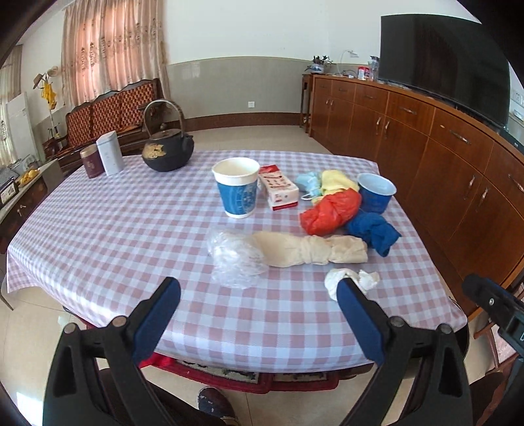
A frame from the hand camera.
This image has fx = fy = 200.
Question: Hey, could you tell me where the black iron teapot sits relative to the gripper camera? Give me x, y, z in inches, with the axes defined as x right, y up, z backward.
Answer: [-8.4, 7.0, -17.1]

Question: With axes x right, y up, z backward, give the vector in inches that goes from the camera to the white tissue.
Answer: [4.9, -2.6, -7.7]

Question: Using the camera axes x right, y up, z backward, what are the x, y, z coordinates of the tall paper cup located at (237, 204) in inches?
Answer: [-1.1, 1.1, -12.4]

